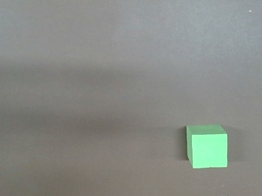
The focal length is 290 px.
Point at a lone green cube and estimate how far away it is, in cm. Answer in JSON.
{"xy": [207, 146], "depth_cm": 48.3}
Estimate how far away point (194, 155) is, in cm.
48.5
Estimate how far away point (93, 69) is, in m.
0.52
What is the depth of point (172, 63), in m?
0.52
